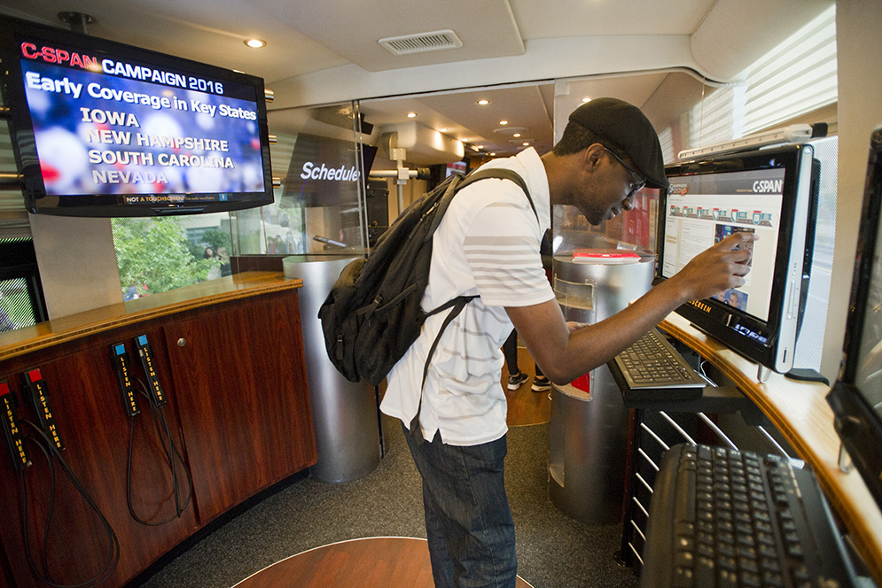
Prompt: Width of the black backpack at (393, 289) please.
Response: Approximately 0.27 m.

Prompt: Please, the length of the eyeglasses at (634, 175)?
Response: I make the eyeglasses at (634, 175) about 0.13 m.

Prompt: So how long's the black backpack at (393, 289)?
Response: It measures roughly 0.58 m.

